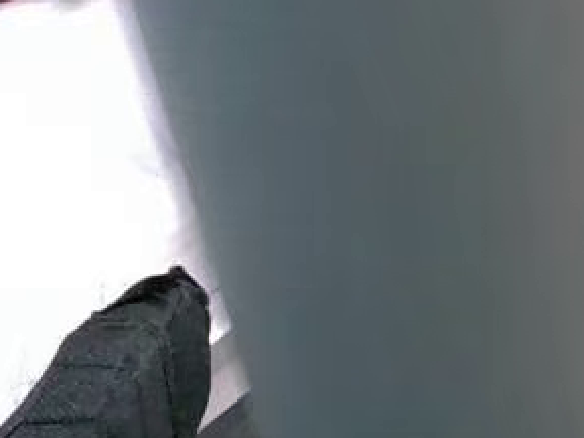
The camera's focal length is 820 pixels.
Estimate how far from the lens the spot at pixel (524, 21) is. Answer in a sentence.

In camera coordinates, the spot at pixel (524, 21) has a depth of 4.3 centimeters.

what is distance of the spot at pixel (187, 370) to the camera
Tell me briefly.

The depth of the spot at pixel (187, 370) is 8.9 centimeters.

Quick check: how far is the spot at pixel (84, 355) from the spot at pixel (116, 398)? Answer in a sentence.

distance from the spot at pixel (84, 355) to the spot at pixel (116, 398) is roughly 0.8 centimeters

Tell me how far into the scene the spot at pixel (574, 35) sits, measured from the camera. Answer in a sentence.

Looking through the camera, the spot at pixel (574, 35) is about 4.3 centimeters away.

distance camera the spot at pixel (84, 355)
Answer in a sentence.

The photo places the spot at pixel (84, 355) at a depth of 8.0 centimeters.

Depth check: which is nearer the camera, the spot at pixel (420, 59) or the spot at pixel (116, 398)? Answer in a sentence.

Measured from the camera, the closer of the spot at pixel (420, 59) and the spot at pixel (116, 398) is the spot at pixel (420, 59).

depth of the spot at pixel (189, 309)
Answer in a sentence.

From the lens, the spot at pixel (189, 309) is about 9.0 centimeters away.

